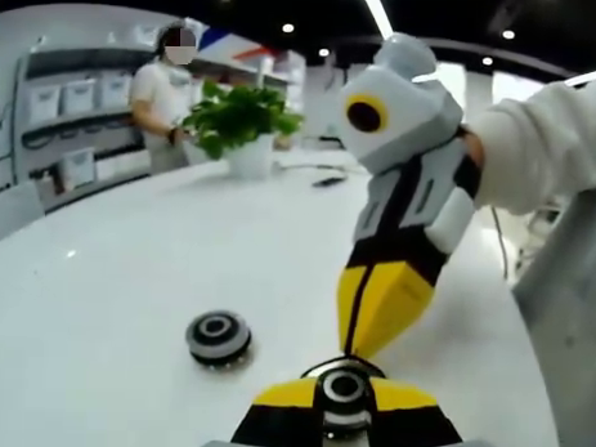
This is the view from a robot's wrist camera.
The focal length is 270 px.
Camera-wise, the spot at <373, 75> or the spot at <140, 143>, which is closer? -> The spot at <373, 75>
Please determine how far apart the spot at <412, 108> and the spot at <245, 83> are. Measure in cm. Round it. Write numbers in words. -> Three hundred eighty-five centimetres
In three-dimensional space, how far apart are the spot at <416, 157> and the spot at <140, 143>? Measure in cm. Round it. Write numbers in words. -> Two hundred ninety-seven centimetres
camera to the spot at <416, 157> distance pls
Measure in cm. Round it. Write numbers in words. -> Sixteen centimetres
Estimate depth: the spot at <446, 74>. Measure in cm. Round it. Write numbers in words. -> Four hundred five centimetres
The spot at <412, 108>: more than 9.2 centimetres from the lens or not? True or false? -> True
